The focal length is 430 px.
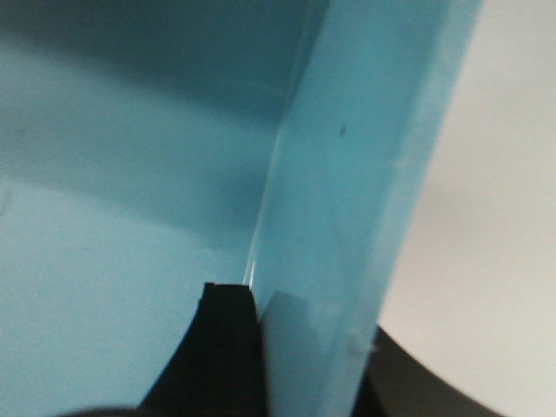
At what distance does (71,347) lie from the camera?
183 mm

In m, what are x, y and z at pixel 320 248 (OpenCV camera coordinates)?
(0.009, 0.010, 0.083)

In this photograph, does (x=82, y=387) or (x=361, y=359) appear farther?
(x=82, y=387)

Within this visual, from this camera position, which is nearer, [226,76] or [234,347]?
[234,347]

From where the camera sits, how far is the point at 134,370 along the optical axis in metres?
0.182

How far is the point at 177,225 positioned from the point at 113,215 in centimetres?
3.4

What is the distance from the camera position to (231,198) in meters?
0.197

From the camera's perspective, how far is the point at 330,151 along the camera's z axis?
0.096 meters

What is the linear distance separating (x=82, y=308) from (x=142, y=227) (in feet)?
0.145

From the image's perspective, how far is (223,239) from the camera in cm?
19.1

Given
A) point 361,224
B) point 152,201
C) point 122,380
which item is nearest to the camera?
point 361,224

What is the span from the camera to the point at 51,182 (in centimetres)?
20.9

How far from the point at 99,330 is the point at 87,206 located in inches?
2.41

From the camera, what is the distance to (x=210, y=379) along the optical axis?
7.4 centimetres

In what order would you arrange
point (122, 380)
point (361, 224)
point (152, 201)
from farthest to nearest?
point (152, 201)
point (122, 380)
point (361, 224)

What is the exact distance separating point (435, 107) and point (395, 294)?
0.285 ft

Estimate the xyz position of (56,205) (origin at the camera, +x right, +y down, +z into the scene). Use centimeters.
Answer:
(-10.4, 0.5, 20.7)

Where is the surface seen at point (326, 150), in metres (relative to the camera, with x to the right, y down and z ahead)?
(0.012, -0.010, 0.101)

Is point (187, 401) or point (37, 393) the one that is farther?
point (37, 393)

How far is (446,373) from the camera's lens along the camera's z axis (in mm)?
212

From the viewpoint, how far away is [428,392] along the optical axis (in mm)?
68

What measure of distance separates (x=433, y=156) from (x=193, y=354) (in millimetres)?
146

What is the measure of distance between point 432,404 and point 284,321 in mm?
30
